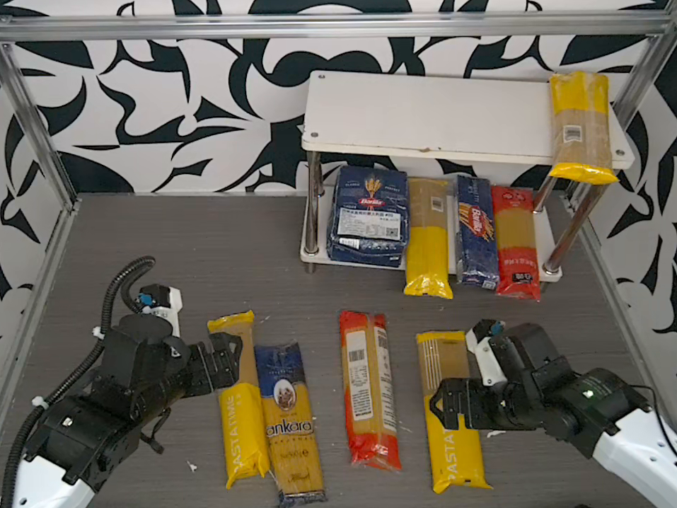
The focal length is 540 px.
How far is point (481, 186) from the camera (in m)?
1.130
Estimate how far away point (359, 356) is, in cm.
94.2
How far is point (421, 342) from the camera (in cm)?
97.3
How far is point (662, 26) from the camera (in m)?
0.951
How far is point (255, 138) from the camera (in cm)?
114.5
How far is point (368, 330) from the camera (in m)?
0.972
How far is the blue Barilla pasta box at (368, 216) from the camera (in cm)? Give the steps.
Real size: about 14.6 cm
Edges: (329, 213), (407, 218)
Size in pixels = sqrt((407 - 329)^2 + (218 - 213)^2) = 78 px
Distance from the camera = focal length * real size / size in pixels = 540 * 14.6 / 78 = 101.1 cm
